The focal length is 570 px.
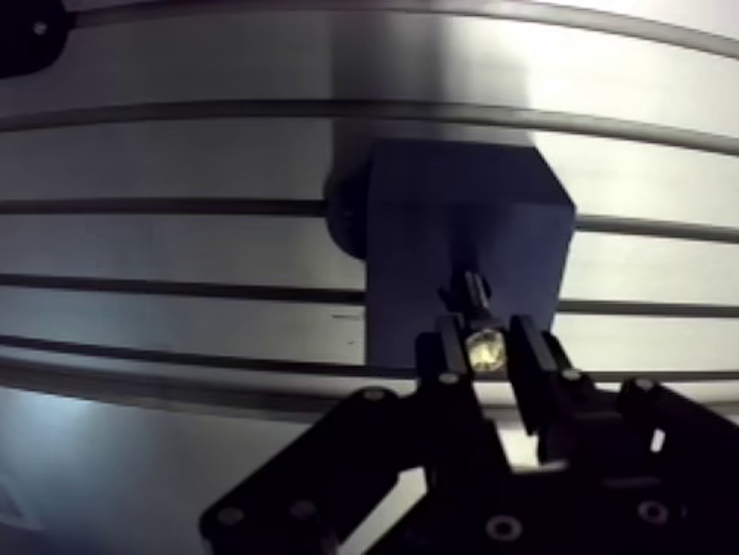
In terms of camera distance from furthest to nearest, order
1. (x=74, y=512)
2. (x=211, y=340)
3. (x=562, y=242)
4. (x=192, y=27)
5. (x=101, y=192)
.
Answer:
(x=74, y=512) > (x=211, y=340) > (x=101, y=192) > (x=192, y=27) > (x=562, y=242)

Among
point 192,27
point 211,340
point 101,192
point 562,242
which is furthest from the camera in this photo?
point 211,340

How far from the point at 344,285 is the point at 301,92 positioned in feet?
0.34

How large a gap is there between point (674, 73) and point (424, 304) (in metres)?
0.16

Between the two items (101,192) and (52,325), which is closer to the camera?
(101,192)

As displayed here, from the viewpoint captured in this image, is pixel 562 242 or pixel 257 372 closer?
pixel 562 242

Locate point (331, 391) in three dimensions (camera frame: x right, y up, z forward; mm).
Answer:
(-23, -68, 335)

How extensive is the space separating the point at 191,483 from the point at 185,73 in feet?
0.92

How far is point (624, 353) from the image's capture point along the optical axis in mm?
307

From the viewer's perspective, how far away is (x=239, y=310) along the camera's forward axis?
30.6cm

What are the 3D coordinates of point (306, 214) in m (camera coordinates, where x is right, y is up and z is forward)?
(-0.031, 0.031, 0.276)

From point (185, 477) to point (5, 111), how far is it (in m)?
0.27

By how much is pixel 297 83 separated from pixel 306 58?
0.040ft

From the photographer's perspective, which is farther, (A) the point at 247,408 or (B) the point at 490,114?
(A) the point at 247,408

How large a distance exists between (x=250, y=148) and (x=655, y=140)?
19.5cm

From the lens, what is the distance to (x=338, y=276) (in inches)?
11.47

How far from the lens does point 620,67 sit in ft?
0.74

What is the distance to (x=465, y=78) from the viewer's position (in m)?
0.23

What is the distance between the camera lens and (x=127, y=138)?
257 millimetres

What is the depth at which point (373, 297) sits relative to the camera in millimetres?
211

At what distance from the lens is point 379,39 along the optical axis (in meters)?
0.23

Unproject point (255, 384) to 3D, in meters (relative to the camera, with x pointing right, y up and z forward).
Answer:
(-0.069, -0.065, 0.336)

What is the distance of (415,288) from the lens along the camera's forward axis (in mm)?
209
